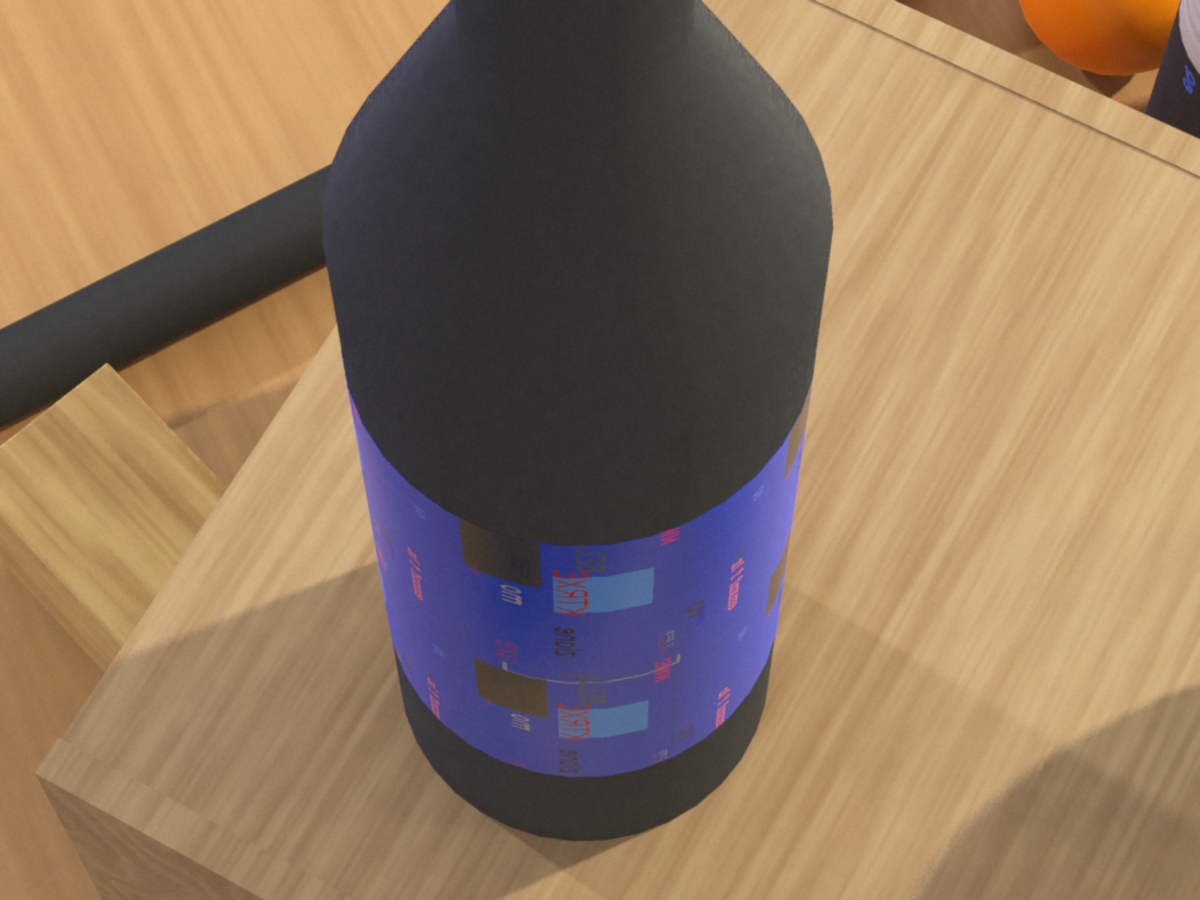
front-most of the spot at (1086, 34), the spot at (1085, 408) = the spot at (1085, 408)
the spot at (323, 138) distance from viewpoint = 895 millimeters
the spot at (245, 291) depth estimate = 855 millimeters
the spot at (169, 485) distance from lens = 779 millimeters
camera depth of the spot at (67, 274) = 876 millimeters
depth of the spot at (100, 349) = 842 millimeters
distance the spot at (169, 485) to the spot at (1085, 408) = 260 millimeters
